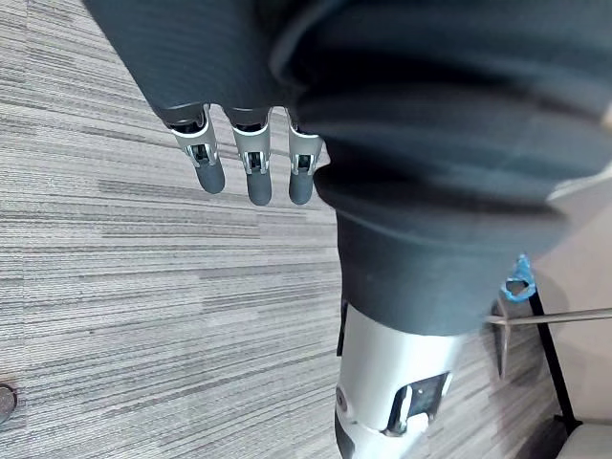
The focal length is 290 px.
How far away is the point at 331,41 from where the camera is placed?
0.055m

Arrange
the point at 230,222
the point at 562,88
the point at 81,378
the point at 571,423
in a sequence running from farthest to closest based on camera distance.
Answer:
the point at 571,423
the point at 230,222
the point at 81,378
the point at 562,88

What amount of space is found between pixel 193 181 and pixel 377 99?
0.645 m

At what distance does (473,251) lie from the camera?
64mm

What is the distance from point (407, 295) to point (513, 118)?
4.3 cm

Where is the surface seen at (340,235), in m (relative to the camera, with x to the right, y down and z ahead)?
(0.008, -0.001, 0.081)

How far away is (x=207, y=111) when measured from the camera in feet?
0.385

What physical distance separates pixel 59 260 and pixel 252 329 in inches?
14.28

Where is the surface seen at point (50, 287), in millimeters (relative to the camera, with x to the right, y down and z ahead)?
(-417, 78, 460)

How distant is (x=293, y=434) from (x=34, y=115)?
0.781 metres

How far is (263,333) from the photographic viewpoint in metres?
0.646

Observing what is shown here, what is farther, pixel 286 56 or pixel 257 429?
pixel 257 429

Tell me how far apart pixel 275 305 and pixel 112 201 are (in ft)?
1.273

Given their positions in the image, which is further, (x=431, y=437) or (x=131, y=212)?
(x=431, y=437)

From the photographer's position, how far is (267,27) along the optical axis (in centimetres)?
6.2

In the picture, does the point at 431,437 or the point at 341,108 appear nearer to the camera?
the point at 341,108

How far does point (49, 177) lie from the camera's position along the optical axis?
1.594ft

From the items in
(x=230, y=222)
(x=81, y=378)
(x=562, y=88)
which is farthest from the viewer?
(x=230, y=222)

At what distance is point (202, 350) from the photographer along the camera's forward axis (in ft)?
1.859

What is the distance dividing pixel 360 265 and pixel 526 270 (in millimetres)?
1090

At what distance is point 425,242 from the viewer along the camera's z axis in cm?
6.3

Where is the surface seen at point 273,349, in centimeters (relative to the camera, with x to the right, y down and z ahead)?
(-8.8, 25.0, 65.1)

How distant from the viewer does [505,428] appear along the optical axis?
1106 mm
